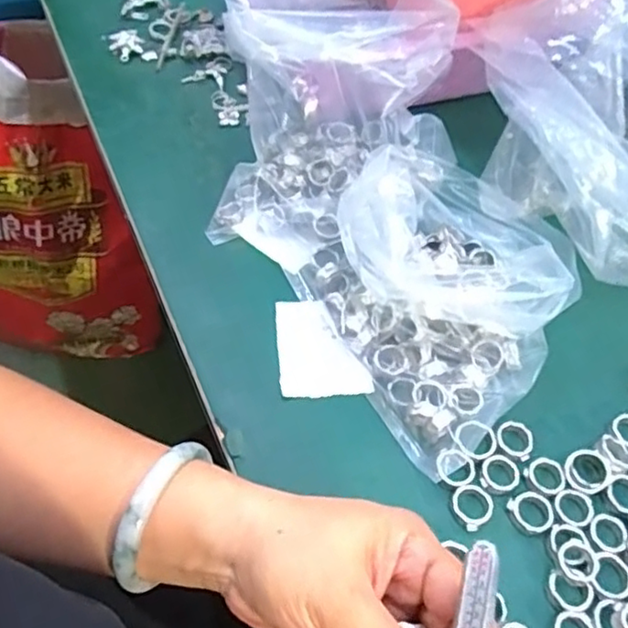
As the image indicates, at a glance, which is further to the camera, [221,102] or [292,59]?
[221,102]

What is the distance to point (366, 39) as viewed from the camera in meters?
0.378

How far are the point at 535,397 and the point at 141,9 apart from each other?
51.2 cm

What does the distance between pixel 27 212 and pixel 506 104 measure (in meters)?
0.758

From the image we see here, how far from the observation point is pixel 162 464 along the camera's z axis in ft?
0.912

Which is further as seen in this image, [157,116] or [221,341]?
[157,116]

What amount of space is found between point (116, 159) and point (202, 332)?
17.6 cm

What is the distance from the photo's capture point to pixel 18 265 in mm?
1028

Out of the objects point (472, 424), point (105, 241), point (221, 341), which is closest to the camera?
point (472, 424)

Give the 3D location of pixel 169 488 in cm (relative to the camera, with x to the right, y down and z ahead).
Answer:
(-6.1, 7.4, 27.0)

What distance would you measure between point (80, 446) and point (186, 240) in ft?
0.655

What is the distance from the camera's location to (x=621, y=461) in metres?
0.359

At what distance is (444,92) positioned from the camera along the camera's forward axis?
55.7 centimetres

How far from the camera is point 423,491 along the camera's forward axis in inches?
13.69

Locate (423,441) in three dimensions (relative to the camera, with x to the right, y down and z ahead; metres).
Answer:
(0.063, 0.073, 0.363)

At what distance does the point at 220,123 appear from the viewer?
0.530 meters

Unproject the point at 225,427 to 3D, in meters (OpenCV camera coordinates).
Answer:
(-0.051, 0.065, 0.366)

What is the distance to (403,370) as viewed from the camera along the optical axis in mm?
383

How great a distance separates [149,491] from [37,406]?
7.2 centimetres

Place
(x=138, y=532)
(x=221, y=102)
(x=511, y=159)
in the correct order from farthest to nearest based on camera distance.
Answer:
1. (x=221, y=102)
2. (x=511, y=159)
3. (x=138, y=532)

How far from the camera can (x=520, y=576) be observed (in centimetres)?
32.6

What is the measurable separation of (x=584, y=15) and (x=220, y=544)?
41.4 cm

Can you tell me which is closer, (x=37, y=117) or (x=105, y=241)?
(x=37, y=117)
